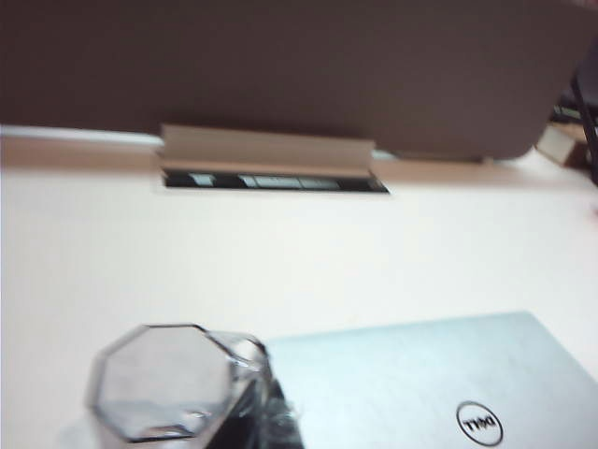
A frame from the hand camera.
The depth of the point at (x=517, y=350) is 44.2 centimetres.
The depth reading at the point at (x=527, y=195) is 86.0 centimetres.
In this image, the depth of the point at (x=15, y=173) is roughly 55.2 centimetres.
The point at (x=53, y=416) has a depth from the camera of 31.1 centimetres.
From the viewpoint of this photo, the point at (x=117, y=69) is 60.2 centimetres away.
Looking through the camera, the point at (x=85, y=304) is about 40.2 centimetres away.
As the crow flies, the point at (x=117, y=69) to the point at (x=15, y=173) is 19.5 centimetres.
